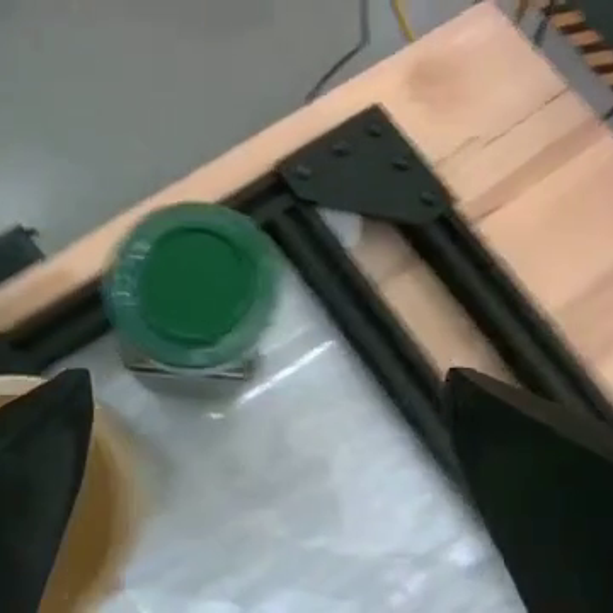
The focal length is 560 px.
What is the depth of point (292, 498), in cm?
24.1
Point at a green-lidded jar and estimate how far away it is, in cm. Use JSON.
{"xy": [191, 274], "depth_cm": 14.9}
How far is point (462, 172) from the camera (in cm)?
27.7
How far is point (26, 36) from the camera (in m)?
1.260
